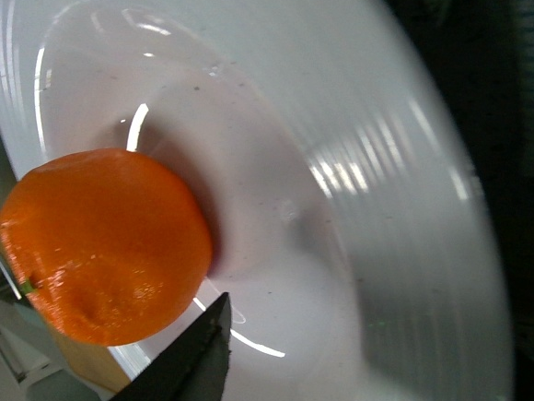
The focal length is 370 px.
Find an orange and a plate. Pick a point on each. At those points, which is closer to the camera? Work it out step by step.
Orange: pixel (106, 243), depth ≈ 11.5 cm
Plate: pixel (387, 224), depth ≈ 6.9 cm
Compare the depths: 6.9 < 11.5
Closer: plate
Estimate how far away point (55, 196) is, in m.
0.12
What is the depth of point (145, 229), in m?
0.12
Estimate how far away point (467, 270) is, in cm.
6.3
